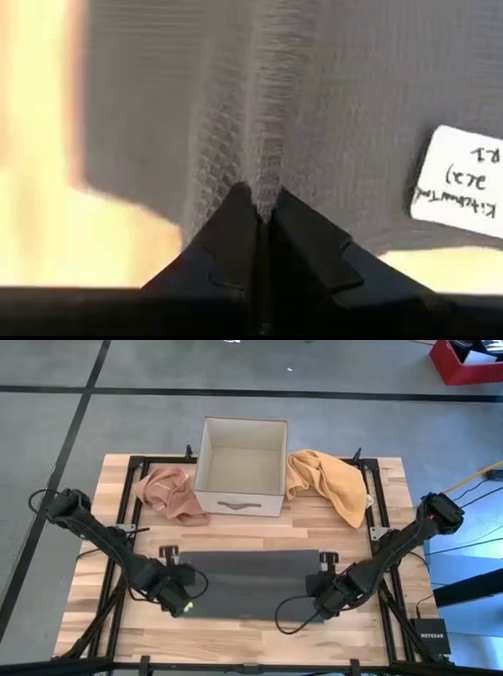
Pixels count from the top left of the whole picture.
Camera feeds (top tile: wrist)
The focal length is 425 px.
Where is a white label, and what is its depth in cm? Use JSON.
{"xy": [476, 185], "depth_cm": 18.0}
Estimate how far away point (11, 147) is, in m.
0.238
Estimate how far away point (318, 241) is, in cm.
7.3
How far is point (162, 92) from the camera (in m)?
0.212
